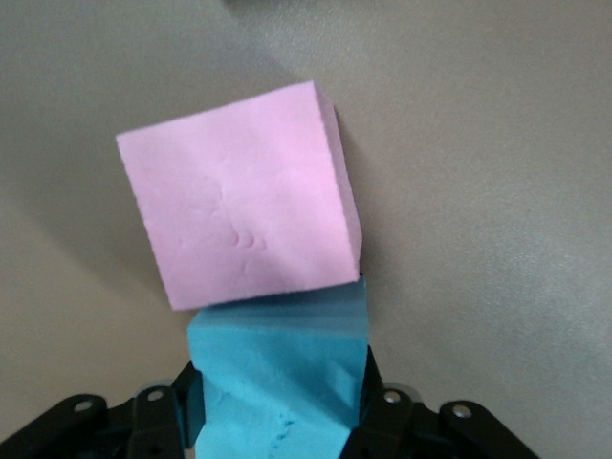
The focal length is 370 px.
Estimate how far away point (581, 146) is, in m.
0.148
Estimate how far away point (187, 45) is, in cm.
16.0
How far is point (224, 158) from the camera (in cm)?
10.8
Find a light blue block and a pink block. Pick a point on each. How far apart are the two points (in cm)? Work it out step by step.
Light blue block: pixel (279, 359), depth ≈ 12.2 cm
Pink block: pixel (241, 185), depth ≈ 10.9 cm
Difference in the image plane ≈ 5.6 cm
Depth difference = 12.2 - 10.9 = 1.3 cm
Straight-line distance = √(difference in the image plane² + depth difference²) = √(5.6² + 1.3²) = 5.7 cm
